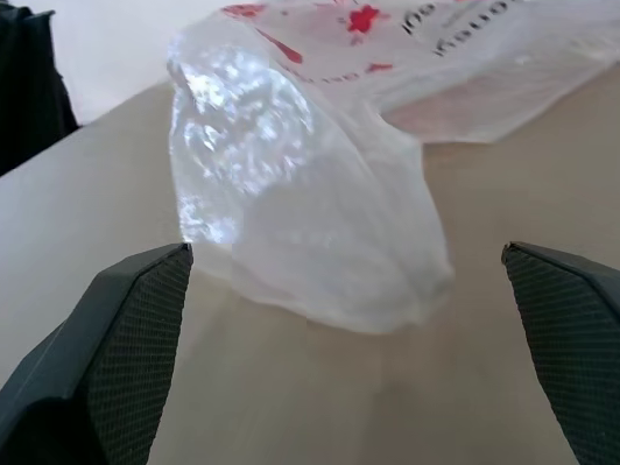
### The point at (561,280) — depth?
8.2 centimeters

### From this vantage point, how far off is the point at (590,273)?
7.6 centimeters

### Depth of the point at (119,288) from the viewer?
7.2 centimeters

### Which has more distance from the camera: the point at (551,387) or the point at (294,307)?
the point at (294,307)

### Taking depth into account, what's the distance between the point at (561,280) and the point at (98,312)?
7.7 centimeters

